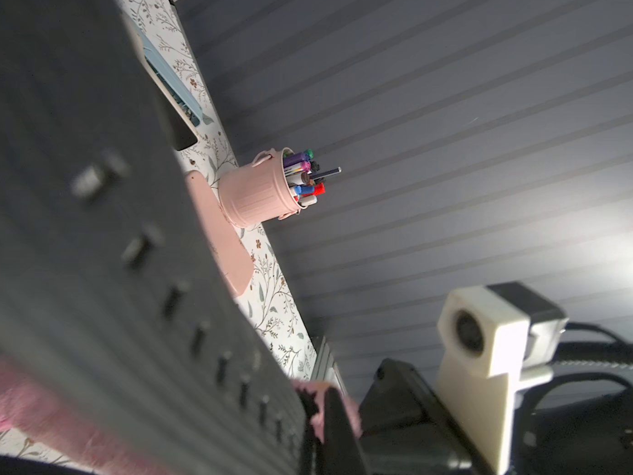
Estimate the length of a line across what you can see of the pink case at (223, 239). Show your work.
Actual size ≈ 16.4 cm
Edge pixels: (192, 171), (246, 288)
Apparent size = √((246 − 192)² + (288 − 171)²) = 129 px
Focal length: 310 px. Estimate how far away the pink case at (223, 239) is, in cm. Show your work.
Depth = focal length × actual size / apparent size = 310 × 16.4 / 129 = 39.4 cm
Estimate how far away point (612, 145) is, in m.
0.475
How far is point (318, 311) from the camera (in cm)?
70.6
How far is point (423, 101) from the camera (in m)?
0.513
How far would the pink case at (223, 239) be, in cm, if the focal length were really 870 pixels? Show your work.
Depth = focal length × actual size / apparent size = 870 × 16.4 / 129 = 110.6 cm
